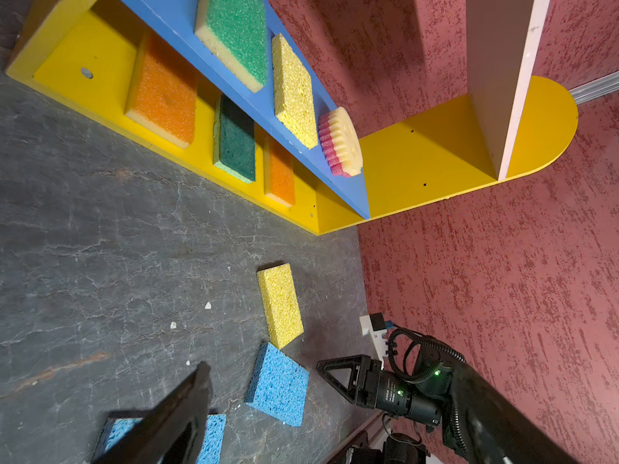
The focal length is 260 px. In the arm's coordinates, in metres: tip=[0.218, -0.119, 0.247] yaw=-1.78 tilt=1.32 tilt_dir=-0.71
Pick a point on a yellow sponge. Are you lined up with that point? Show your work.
Yellow sponge: at (274, 279)
Going straight down, the gripper lands at: (31, 395)
Offset right in the image ≈ 0.231 m
Offset up in the image ≈ 0.161 m
Image right, in the arm's axes = (cos(yaw), sin(yaw)) = (cos(-1.78), sin(-1.78)) = (-0.208, -0.978)
Image up, in the arm's axes = (-sin(yaw), cos(yaw)) = (0.978, -0.208)
Move = offset right × image right + offset up × image up = 0.231 × (-0.208, -0.978) + 0.161 × (0.978, -0.208) = (0.109, -0.259) m
Target = tip + move = (0.218, -0.119) + (0.109, -0.259) = (0.327, -0.378) m
Length of the move = √(0.109² + (-0.259)²) = 0.281 m
Lined up (within 0.02 m)? 0.281 ≥ 0.02, so no
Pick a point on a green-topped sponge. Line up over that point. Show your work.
Green-topped sponge: at (230, 21)
Going straight down, the gripper lands at: (31, 395)
Offset right in the image ≈ -0.040 m (as if seen from straight overhead; perspective puts the point's pixel right of the landing spot)
Offset up in the image ≈ 0.269 m
Image right, in the arm's axes = (cos(yaw), sin(yaw)) = (cos(-1.78), sin(-1.78)) = (-0.208, -0.978)
Image up, in the arm's axes = (-sin(yaw), cos(yaw)) = (0.978, -0.208)
Move = offset right × image right + offset up × image up = -0.040 × (-0.208, -0.978) + 0.269 × (0.978, -0.208) = (0.271, -0.017) m
Target = tip + move = (0.218, -0.119) + (0.271, -0.017) = (0.489, -0.136) m
Length of the move = √(0.271² + (-0.017)²) = 0.272 m
Lined up before moving (within 0.02 m)? 0.272 ≥ 0.02, so no
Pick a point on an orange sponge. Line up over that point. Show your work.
Orange sponge: at (161, 105)
Going straight down, the gripper lands at: (31, 395)
Offset right in the image ≈ -0.019 m (as if seen from straight overhead; perspective puts the point's pixel right of the landing spot)
Offset up in the image ≈ 0.270 m
Image right, in the arm's axes = (cos(yaw), sin(yaw)) = (cos(-1.78), sin(-1.78)) = (-0.208, -0.978)
Image up, in the arm's axes = (-sin(yaw), cos(yaw)) = (0.978, -0.208)
Move = offset right × image right + offset up × image up = -0.019 × (-0.208, -0.978) + 0.270 × (0.978, -0.208) = (0.268, -0.038) m
Target = tip + move = (0.218, -0.119) + (0.268, -0.038) = (0.486, -0.157) m
Length of the move = √(0.268² + (-0.038)²) = 0.271 m
Lined up before moving (within 0.02 m)? 0.271 ≥ 0.02, so no
